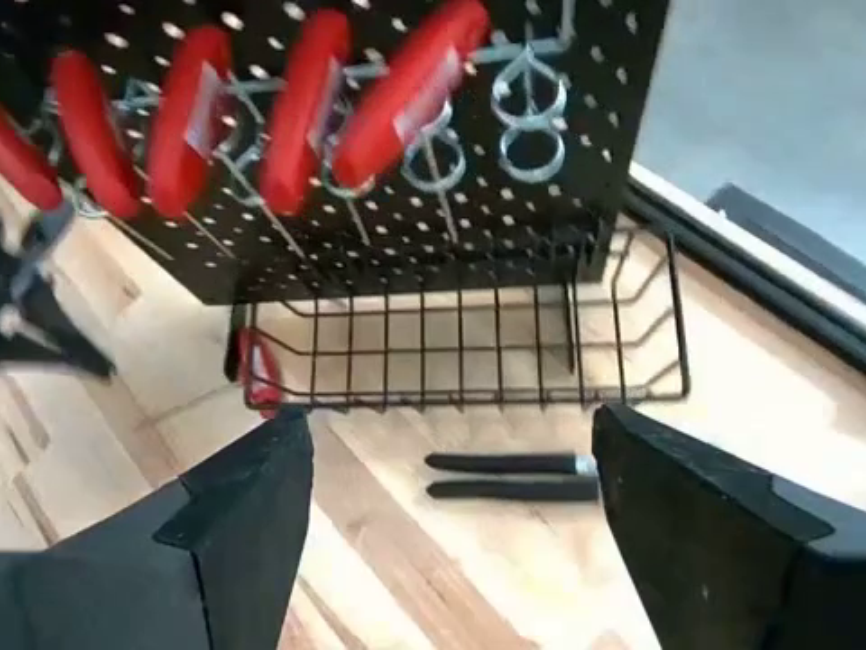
With the picture turned half a revolution, where would the smooth red handle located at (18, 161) lie relative to the gripper, right or left?
=> Right
Splitting the photo down the middle, which half would be wrong to throw away if the smooth red handle is needed, left or right?
=> Left
